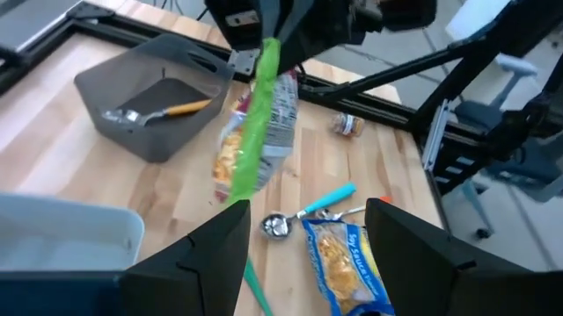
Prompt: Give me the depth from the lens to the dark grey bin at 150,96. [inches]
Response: 19.0

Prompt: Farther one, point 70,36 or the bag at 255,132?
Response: point 70,36

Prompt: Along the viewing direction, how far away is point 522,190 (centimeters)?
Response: 146.9

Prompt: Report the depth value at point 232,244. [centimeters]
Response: 8.0

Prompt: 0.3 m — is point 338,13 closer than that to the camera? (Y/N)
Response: Y

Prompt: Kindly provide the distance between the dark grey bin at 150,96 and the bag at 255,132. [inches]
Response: 14.2

